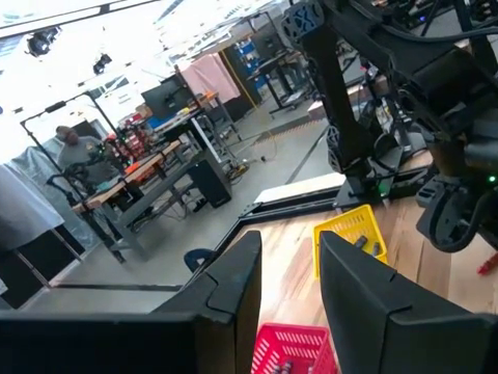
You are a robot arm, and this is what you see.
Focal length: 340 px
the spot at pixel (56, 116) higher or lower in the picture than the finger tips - Higher
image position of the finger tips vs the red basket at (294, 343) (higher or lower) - Higher
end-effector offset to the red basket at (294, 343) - Right: 32mm, down: 295mm, forward: 260mm
